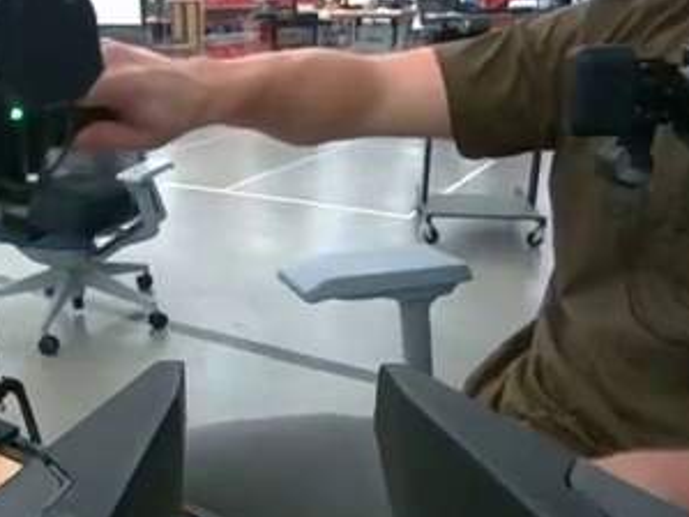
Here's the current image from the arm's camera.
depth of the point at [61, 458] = 0.07 metres
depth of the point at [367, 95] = 0.61 metres
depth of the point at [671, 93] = 0.43 metres
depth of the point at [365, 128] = 0.63 metres
